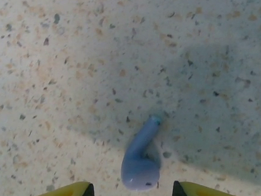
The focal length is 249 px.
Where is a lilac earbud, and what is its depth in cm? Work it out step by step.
Position in the image: (138, 162)
Edge pixels: (140, 190), (141, 129)
Size in pixels = sqrt((141 - 140)^2 + (190 - 129)^2) = 61 px
Actual size ≈ 2.6 cm
Distance from the camera = focal length * actual size / size in pixels = 249 * 2.6 / 61 = 10.6 cm
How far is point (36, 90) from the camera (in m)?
0.122
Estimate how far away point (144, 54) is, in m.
0.107
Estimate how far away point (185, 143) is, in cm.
10.6
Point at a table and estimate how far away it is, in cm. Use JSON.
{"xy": [21, 42], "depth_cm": 12.2}
